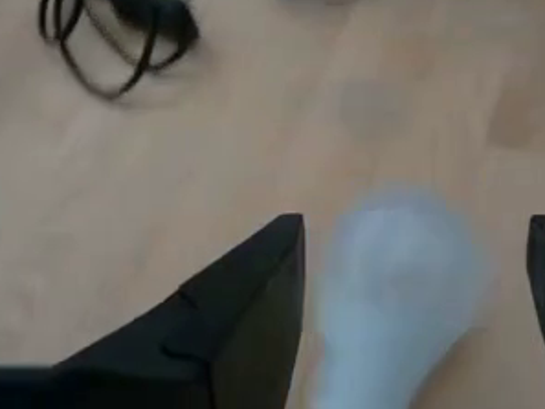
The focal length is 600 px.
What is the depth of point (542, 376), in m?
0.211
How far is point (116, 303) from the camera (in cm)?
25.5
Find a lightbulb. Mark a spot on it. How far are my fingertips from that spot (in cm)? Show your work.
Where the fingertips would meet: pixel (414, 244), depth ≈ 11.0 cm
Lightbulb: pixel (400, 290), depth ≈ 21.5 cm
Ahead = object depth - fingertip depth = 21.5 - 11.0 = 10.5 cm
Right of the fingertips ≈ 0.5 cm
Down from the fingertips ≈ 3.5 cm
Distance = sqrt(ahead^2 + right^2 + down^2) = sqrt(10.5^2 + 0.5^2 + 3.5^2) = 11.1 cm
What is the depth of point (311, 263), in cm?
24.9
